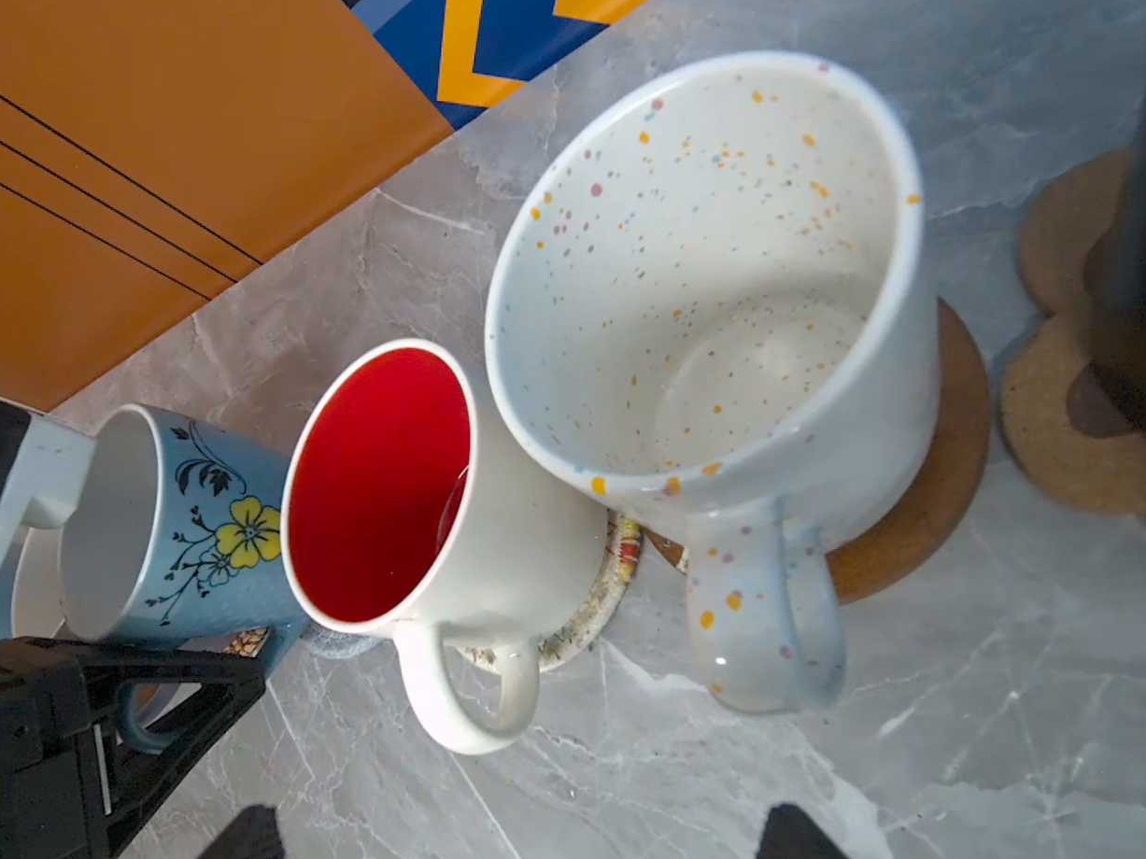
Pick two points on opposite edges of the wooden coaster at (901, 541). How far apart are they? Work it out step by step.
Physical size: about 7.1 cm
Edges: (870, 595), (978, 350)
Size in the image = sqrt((978 - 870)^2 + (595 - 350)^2) = 268 px
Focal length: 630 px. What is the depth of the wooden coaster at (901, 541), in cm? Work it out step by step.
Depth = focal length * physical size / size in the image = 630 * 7.1 / 268 = 16.7 cm
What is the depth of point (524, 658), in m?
0.21
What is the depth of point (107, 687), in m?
0.21
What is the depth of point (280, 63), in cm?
35.9
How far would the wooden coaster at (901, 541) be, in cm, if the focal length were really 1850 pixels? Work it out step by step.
Depth = focal length * physical size / size in the image = 1850 * 7.1 / 268 = 49.0 cm
